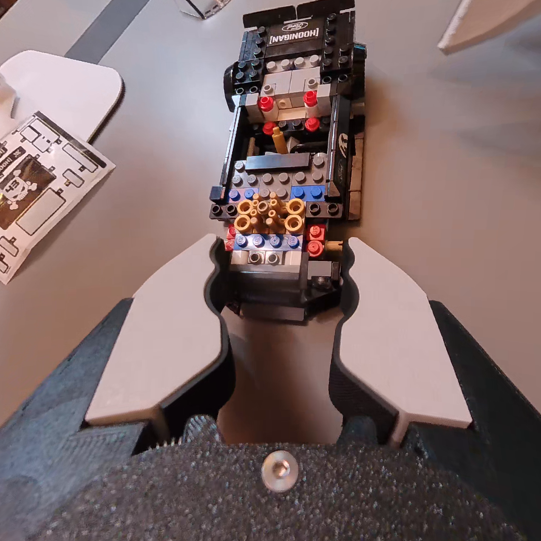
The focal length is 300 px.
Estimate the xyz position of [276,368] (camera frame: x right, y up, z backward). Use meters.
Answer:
(0.003, -0.045, -0.142)

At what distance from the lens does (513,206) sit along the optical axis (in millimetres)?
130

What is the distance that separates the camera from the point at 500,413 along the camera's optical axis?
0.199 feet

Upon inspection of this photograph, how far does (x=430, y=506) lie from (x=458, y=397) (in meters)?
0.026

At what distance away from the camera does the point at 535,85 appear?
14.2 centimetres

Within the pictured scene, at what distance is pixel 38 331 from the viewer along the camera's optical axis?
192 mm

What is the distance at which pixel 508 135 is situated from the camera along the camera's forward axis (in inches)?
5.50

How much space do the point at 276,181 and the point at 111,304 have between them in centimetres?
11.8

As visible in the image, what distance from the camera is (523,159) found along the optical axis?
0.134 m

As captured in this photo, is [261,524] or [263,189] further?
[263,189]

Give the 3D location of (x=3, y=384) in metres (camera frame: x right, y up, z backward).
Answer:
(-0.154, -0.066, -0.187)

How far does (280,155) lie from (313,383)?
10.6 centimetres

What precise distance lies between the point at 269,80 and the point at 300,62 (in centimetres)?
1.9

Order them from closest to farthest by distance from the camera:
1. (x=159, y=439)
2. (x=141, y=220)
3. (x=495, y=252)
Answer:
(x=159, y=439), (x=495, y=252), (x=141, y=220)

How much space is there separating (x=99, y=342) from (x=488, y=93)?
0.664 feet

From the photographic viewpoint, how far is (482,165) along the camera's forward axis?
13.9cm

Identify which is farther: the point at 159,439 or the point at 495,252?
the point at 495,252

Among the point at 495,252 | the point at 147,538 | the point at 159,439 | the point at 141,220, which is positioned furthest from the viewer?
the point at 141,220

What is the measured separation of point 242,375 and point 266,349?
0.055 feet

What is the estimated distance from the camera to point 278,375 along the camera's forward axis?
0.141 meters

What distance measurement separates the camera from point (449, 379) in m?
0.067

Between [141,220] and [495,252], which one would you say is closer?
[495,252]

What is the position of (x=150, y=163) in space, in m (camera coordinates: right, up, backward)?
(-0.080, 0.072, -0.207)
